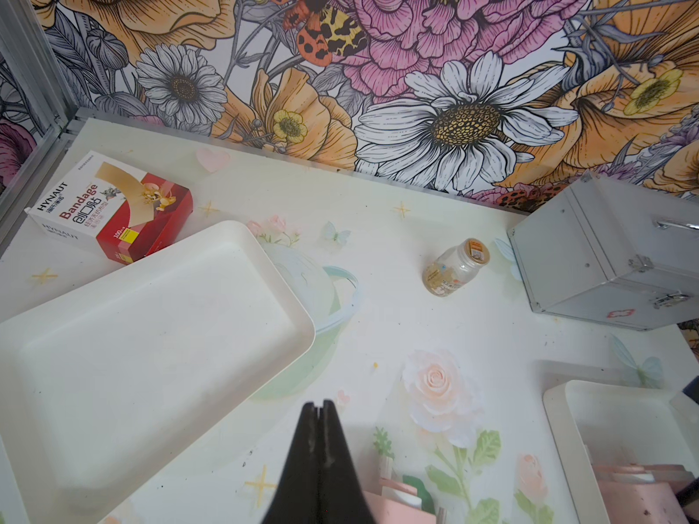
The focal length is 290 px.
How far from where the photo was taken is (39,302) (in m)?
0.289

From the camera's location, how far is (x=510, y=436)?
0.416 meters

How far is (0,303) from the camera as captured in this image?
276 mm

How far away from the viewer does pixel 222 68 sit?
0.408 meters

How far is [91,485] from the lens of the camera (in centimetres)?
24.4

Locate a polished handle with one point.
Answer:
(687,225)

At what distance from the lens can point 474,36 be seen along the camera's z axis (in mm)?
394

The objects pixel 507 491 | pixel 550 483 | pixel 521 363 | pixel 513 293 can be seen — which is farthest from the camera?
pixel 513 293

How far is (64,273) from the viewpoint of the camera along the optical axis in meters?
0.309

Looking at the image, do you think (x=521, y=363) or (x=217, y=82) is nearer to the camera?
(x=217, y=82)

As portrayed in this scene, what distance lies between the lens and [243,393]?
316mm

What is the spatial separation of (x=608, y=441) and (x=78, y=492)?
0.645 meters

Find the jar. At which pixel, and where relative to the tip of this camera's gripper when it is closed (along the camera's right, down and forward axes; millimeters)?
(455, 268), offset (155, -40, 333)

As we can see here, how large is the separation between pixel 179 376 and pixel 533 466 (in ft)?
1.467

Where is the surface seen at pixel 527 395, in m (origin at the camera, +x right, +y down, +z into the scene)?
(0.252, 0.179, 0.455)

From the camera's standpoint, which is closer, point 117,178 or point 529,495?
point 117,178

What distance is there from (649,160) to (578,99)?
23.4cm

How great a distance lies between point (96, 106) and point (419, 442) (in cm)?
67.3

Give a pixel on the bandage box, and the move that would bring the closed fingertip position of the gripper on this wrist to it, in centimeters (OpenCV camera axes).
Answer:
(114, 208), offset (-26.6, -10.7, 22.1)

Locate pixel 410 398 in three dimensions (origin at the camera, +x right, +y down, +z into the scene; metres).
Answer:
(0.076, 0.163, 0.391)
